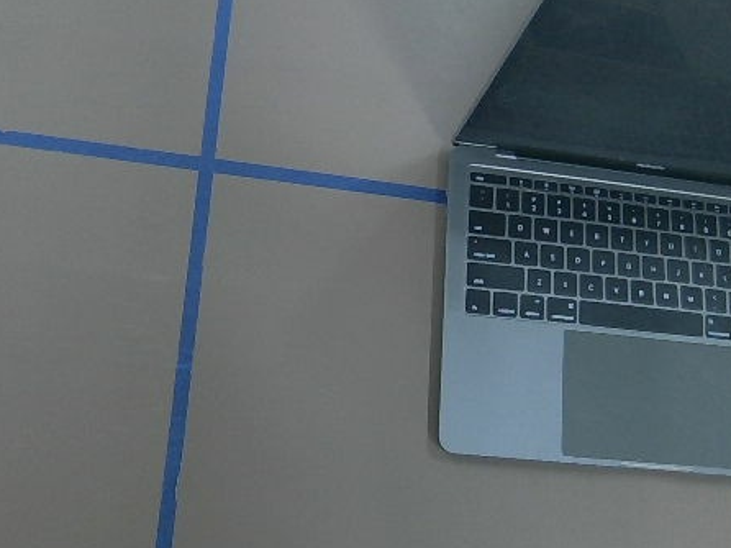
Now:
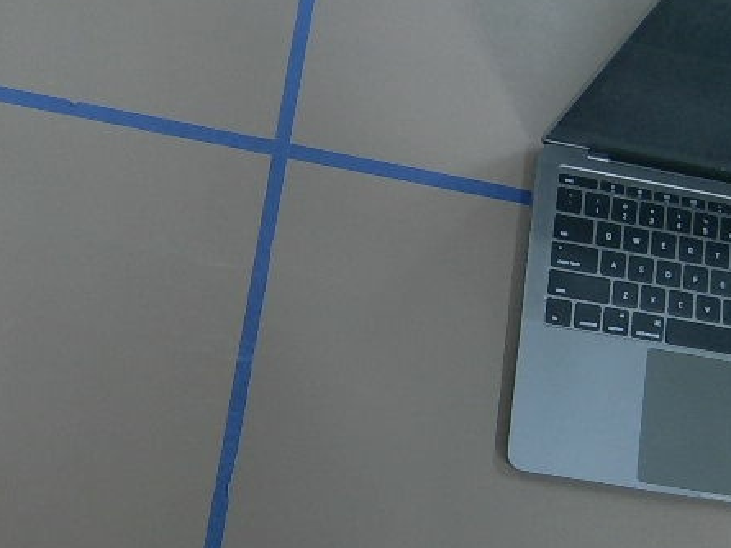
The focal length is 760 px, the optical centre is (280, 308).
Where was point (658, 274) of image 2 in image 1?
[568, 261]
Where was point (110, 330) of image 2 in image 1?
[51, 347]
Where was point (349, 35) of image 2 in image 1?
[265, 53]
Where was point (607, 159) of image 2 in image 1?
[513, 156]
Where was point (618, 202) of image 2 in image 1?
[527, 196]
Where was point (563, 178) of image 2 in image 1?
[474, 176]
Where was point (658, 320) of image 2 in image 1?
[571, 303]
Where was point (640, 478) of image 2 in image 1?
[564, 452]
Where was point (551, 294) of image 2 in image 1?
[470, 285]
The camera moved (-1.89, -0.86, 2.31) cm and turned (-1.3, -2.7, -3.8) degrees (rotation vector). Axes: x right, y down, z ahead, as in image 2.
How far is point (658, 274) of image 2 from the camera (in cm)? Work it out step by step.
Same point in image 1: (568, 261)
Lens distortion: small
Corrected for the turn = (568, 261) rotated by (1.3, 2.7, 3.8) degrees = (613, 263)
Disparity in x = 613 − 658 = -45 px
Pixels from centre = 613 − 280 = 333 px
Depth = (focal length × move right − pixels from centre × move ahead) / disparity = (760 × (-1.89) − 333 × 2.31) / (-45) = (-1436.4 − 769.23) / (-45) = -2205.63 / (-45) = 49.0 cm
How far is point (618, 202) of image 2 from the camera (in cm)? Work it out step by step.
Same point in image 1: (527, 196)
Lens distortion: small
Corrected for the turn = (527, 196) rotated by (1.3, 2.7, 3.8) degrees = (576, 194)
Disparity in x = 576 − 618 = -42 px
Pixels from centre = 576 − 280 = 296 px
Depth = (focal length × move right − pixels from centre × move ahead) / disparity = (760 × (-1.89) − 296 × 2.31) / (-42) = (-1436.4 − 683.76) / (-42) = -2120.16 / (-42) = 50.5 cm
